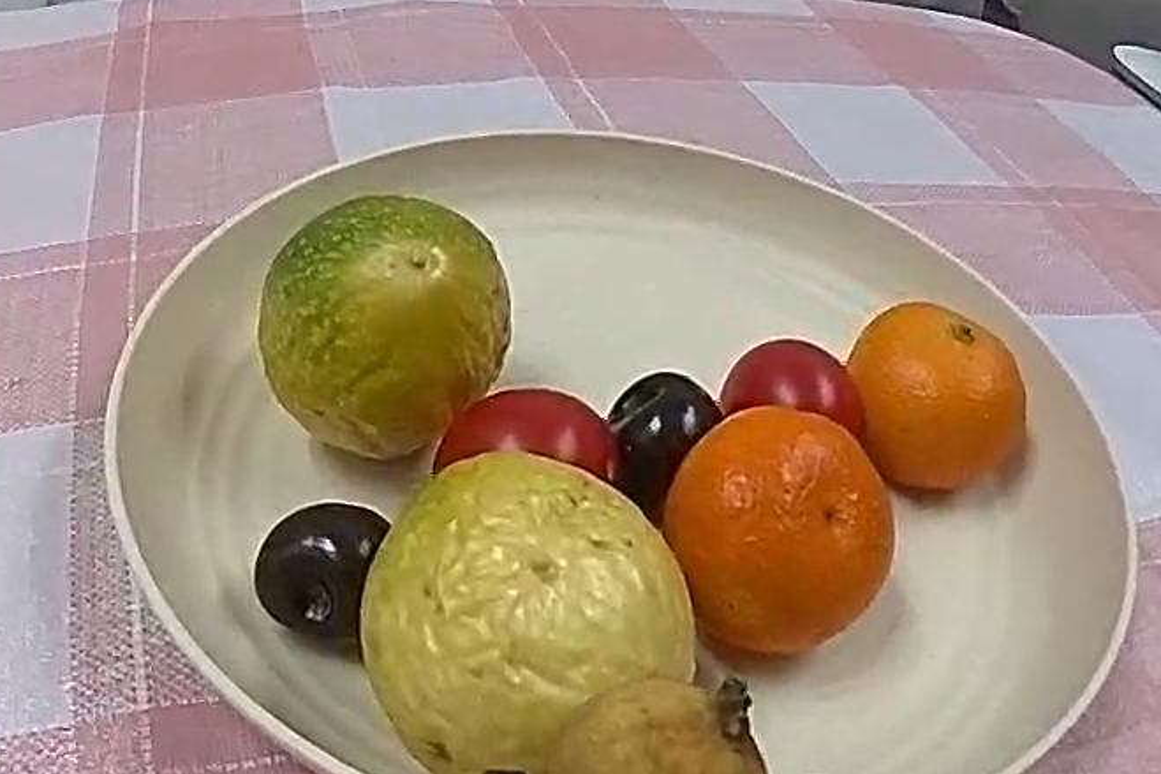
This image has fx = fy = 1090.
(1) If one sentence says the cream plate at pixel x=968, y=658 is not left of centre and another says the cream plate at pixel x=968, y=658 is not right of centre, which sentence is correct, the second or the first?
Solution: the first
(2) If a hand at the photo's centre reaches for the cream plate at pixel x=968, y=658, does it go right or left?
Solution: right
